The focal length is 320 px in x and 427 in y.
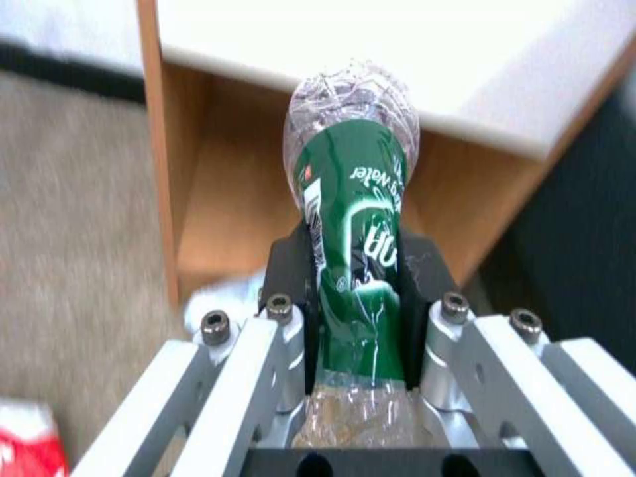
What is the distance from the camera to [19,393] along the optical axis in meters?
0.35

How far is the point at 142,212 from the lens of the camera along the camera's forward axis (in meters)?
0.51

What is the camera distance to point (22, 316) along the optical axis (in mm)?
389

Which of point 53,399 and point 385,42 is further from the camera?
point 53,399

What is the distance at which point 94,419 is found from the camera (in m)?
0.36

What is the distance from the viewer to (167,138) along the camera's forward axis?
300 millimetres

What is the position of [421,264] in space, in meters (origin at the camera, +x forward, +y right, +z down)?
(0.100, 0.032, 0.006)

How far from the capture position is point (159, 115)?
0.914 feet

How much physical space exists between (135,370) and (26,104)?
0.42 meters

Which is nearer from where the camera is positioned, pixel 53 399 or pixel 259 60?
pixel 259 60

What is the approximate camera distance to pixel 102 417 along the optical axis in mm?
358

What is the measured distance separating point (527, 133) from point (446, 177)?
18.3cm

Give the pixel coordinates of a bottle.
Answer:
(355, 218)

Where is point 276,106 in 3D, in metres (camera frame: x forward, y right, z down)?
(0.612, -0.080, -0.189)

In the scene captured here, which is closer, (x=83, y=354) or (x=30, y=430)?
(x=30, y=430)

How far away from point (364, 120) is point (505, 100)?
243 millimetres

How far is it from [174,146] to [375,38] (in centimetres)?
21.2

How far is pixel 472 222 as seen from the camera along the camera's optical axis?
437 millimetres
